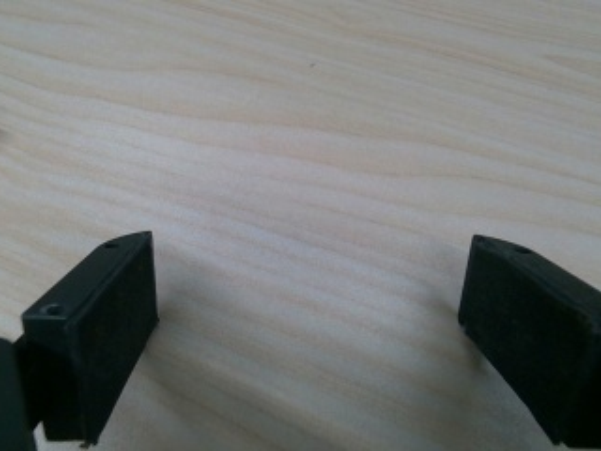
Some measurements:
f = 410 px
Question: camera to the point at x=292, y=297 distance pls
Measure in cm. Number only.
Answer: 10.5

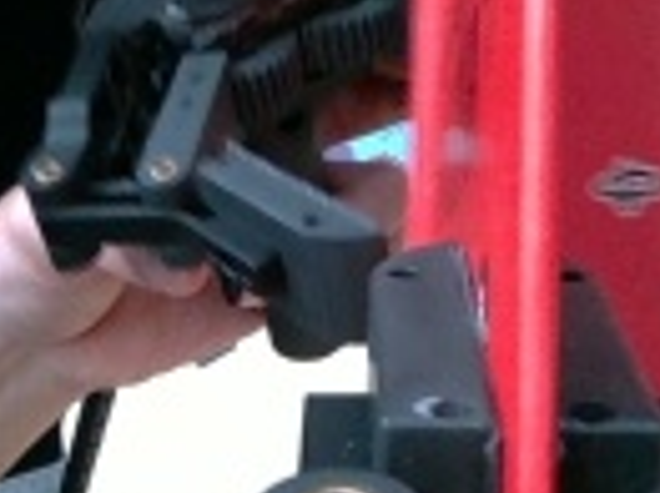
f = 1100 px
Question: camera to the point at x=390, y=329 distance pls
Measure in cm. Number only.
Answer: 9.2

